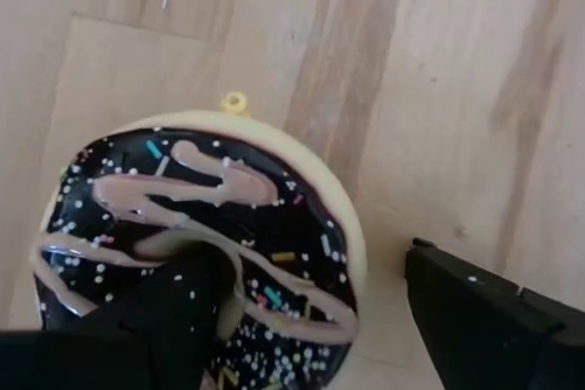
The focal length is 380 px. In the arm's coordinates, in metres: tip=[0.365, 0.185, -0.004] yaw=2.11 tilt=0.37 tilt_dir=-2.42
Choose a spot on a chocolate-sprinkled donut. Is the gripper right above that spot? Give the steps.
Chocolate-sprinkled donut: at (293, 244)
Where the gripper would land: (313, 253)
Error right in the image ≈ -0.004 m
Error up in the image ≈ 0.006 m
Image right, in the arm's axes = (cos(yaw), sin(yaw)) = (cos(2.11), sin(2.11)) = (-0.513, 0.858)
Image up, in the arm's axes = (-sin(yaw), cos(yaw)) = (-0.858, -0.513)
Move = error right × image right + error up × image up = -0.004 × (-0.513, 0.858) + 0.006 × (-0.858, -0.513) = (-0.003, -0.007) m
Target = tip + move = (0.365, 0.185) + (-0.003, -0.007) = (0.362, 0.178) m
Distance to move = √((-0.003)² + (-0.007)²) = 0.008 m
Lined up (within 0.02 m)? 0.008 < 0.02, so yes
